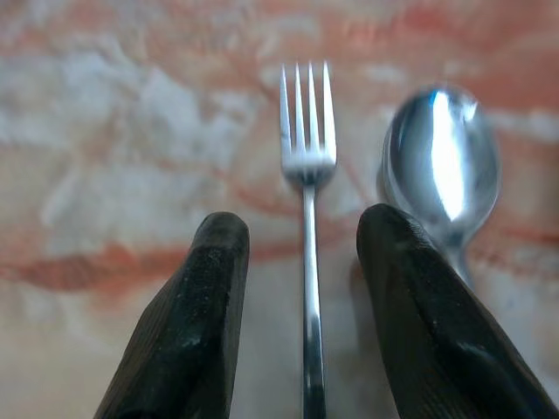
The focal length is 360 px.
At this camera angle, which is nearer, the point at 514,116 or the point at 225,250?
the point at 225,250

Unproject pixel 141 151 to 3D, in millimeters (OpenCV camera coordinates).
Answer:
(-67, -27, 170)

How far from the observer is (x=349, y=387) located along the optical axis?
10.8 cm

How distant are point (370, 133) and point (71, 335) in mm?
144

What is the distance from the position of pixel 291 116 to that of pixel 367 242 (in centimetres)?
8.8

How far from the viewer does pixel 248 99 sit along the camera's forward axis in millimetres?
177

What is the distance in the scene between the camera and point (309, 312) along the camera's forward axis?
121 millimetres

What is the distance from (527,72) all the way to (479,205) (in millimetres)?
84

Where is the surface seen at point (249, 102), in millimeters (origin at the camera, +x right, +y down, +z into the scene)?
(-16, -52, 176)

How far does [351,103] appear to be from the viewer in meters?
0.166

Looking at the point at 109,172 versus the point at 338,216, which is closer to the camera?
the point at 338,216

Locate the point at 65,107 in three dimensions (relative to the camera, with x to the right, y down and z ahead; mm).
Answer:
(-119, -54, 194)

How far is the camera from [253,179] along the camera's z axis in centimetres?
15.3

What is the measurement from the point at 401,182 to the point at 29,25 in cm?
26.6

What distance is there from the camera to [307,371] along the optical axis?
11.2 centimetres

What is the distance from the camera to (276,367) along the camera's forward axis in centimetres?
11.4

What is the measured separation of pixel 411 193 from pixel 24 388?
0.153 meters

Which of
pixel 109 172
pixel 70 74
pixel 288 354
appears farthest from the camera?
pixel 70 74

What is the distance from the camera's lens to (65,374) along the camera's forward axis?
0.409 ft

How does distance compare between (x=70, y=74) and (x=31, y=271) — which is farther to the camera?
(x=70, y=74)

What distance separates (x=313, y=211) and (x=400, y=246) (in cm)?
6.6

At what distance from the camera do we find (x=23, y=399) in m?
0.122

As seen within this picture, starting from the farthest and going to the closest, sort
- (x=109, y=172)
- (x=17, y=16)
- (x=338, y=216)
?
(x=17, y=16) > (x=109, y=172) > (x=338, y=216)
